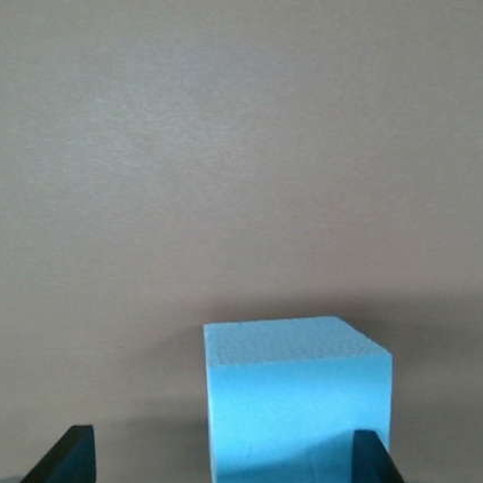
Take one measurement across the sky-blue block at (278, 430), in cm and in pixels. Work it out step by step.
True size ≈ 5.8 cm
Edge pixels: (209, 434), (388, 424)
Apparent size = √((388 - 209)² + (434 - 424)²) = 179 px
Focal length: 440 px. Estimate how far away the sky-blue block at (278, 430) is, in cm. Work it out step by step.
Depth = focal length × true size / apparent size = 440 × 5.8 / 179 = 14.3 cm
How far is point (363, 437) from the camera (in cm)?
13.9
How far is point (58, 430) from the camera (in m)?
0.20
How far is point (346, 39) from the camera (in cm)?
18.3
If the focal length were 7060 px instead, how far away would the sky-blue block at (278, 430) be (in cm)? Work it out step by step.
Depth = focal length × true size / apparent size = 7060 × 5.8 / 179 = 228.8 cm
